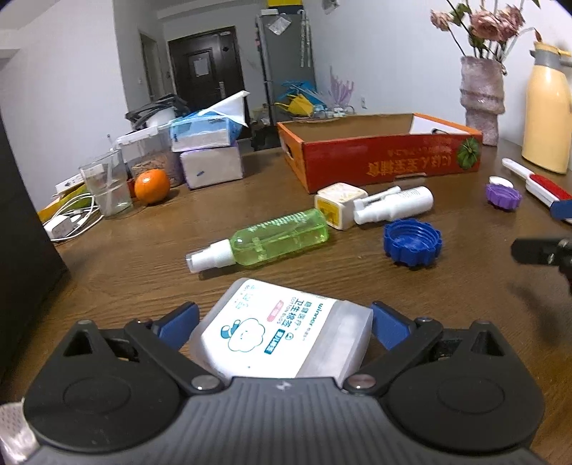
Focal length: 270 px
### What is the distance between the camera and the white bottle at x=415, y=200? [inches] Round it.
10 inches.

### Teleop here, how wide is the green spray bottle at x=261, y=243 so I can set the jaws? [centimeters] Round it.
3 centimeters.

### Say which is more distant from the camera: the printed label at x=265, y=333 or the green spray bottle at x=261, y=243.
The green spray bottle.

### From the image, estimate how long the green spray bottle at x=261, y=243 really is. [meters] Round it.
0.13 meters.

